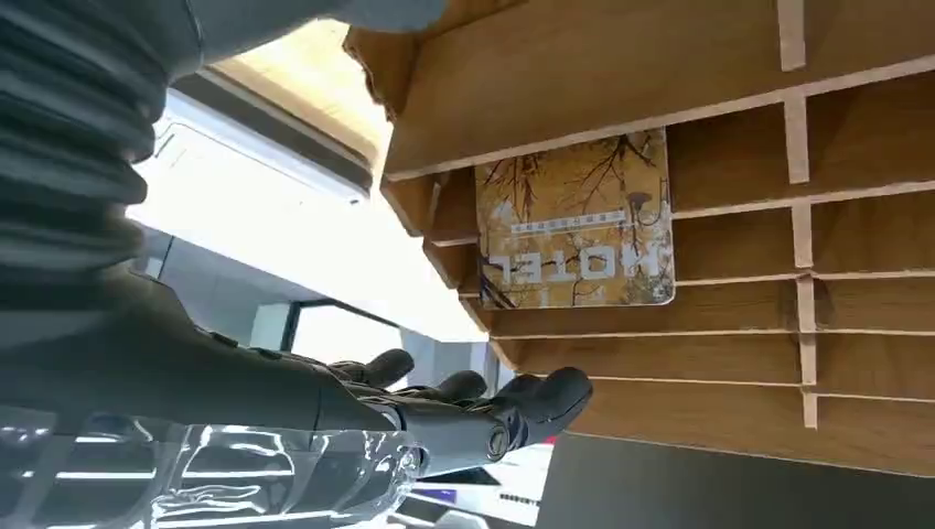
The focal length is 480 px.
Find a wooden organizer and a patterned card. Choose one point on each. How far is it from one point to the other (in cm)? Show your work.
Wooden organizer: at (777, 368), depth ≈ 14.7 cm
Patterned card: at (572, 201), depth ≈ 12.4 cm
Gap across the image ≈ 8.5 cm
Depth gap = 14.7 - 12.4 = 2.3 cm
Total distance = √(gap across the image² + depth gap²) = √(8.5² + 2.3²) = 8.8 cm
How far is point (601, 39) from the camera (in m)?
0.114
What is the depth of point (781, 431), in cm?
16.3
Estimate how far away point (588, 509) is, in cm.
26.0
